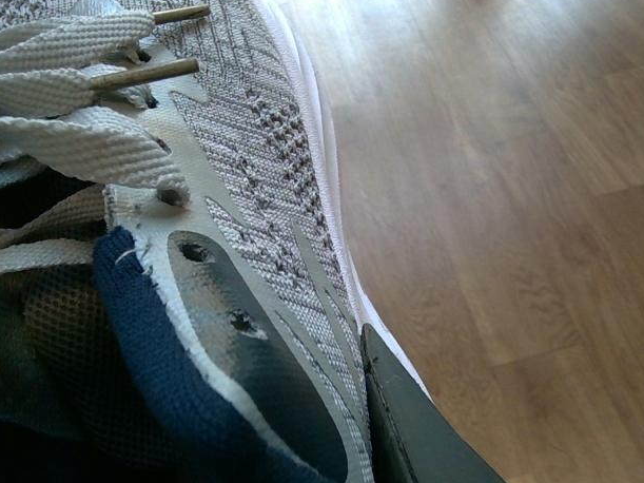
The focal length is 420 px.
1. Which is closest to the camera between the surface at (548, 32) and the surface at (218, 71)? Use a full sentence.
In the depth comparison of the surface at (548, 32) and the surface at (218, 71), the closer one is the surface at (218, 71).
2. How far is the surface at (500, 131) from where the picture was taken (cm)? Use a full sentence.
From the lens, the surface at (500, 131) is about 63.6 centimeters away.
3. What's the z-distance of the surface at (113, 20) from the camera (cm)? Use a full sentence.
Along the camera's viewing axis, the surface at (113, 20) is 9.6 centimeters out.
4. The surface at (484, 40) is how far from the camera (cm)? Use a full sentence.
Measured from the camera, the surface at (484, 40) is 73.1 centimeters away.
5. Which object lies further away from the lens, the surface at (117, 97) or the surface at (551, 30)? Use a full sentence.
In terms of distance to the camera, between the surface at (117, 97) and the surface at (551, 30) the larger belongs to the surface at (551, 30).
6. what's the real distance the surface at (117, 97) to the surface at (500, 131)
In cm, please. Use a full sentence.
The segment joining the surface at (117, 97) and the surface at (500, 131) has a length of 64.9 centimeters.
7. Judging from the image, how far is the surface at (551, 30) from the surface at (484, 40) (cm)? Use a full sentence.
Taking depth into account, the surface at (551, 30) and the surface at (484, 40) are 12.0 centimeters apart.
